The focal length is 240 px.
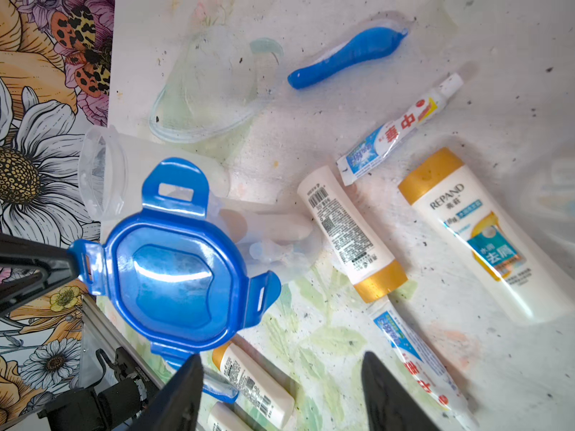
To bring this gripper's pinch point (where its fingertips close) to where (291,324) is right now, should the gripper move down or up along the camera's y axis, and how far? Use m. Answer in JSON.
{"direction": "down", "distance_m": 0.064}

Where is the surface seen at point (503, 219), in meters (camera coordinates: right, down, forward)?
(0.141, 0.003, 0.163)

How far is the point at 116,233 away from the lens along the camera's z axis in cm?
13.4

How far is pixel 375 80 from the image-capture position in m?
0.225

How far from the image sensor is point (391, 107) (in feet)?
0.715

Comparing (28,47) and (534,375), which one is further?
(28,47)

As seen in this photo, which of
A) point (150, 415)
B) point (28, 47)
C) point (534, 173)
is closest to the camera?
point (150, 415)

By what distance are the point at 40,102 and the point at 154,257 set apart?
0.569 meters

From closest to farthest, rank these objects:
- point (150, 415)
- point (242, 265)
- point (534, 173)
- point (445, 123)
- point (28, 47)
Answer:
point (150, 415) → point (242, 265) → point (534, 173) → point (445, 123) → point (28, 47)

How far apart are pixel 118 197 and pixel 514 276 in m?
0.312

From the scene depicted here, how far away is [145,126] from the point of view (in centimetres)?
42.3

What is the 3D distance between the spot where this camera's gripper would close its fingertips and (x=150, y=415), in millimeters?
47

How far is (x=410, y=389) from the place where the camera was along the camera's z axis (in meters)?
0.212

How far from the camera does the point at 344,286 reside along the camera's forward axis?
0.795 feet

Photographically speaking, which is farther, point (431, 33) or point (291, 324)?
point (291, 324)

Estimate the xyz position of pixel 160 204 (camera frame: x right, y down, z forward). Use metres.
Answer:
(-0.069, -0.005, 0.129)

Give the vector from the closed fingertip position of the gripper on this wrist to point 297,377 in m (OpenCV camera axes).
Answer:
(0.013, 0.120, 0.180)

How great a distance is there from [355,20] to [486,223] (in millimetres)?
200

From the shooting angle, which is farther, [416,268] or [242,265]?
[416,268]

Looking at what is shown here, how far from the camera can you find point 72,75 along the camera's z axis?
19.39 inches

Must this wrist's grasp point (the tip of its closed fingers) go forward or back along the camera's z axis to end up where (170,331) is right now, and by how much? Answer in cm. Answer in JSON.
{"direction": "forward", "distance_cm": 5.2}

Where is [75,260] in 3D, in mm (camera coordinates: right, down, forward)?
(-136, 27, 149)

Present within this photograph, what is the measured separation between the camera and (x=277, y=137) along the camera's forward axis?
28.0 cm

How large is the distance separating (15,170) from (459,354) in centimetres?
74.0

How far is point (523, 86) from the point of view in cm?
17.5

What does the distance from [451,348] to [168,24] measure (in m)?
0.531

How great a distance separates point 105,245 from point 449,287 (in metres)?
0.249
